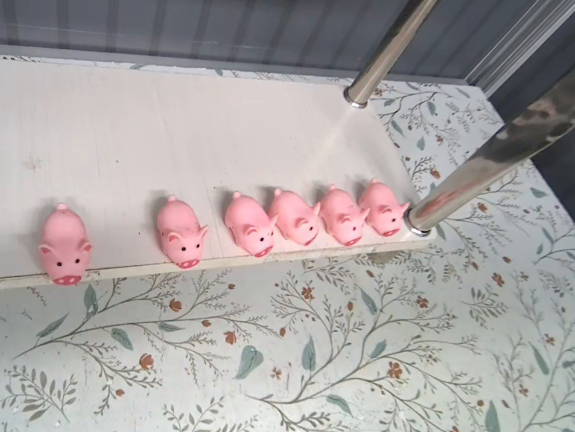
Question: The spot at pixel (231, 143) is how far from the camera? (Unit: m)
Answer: 0.386 m

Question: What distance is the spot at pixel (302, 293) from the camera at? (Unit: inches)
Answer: 16.3 in

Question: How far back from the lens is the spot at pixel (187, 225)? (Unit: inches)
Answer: 11.3 in

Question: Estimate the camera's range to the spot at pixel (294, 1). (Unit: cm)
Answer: 55.7 cm

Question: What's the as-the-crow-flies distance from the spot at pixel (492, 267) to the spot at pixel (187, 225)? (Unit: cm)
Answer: 41.6 cm

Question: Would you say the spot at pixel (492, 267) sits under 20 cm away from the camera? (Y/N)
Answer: N

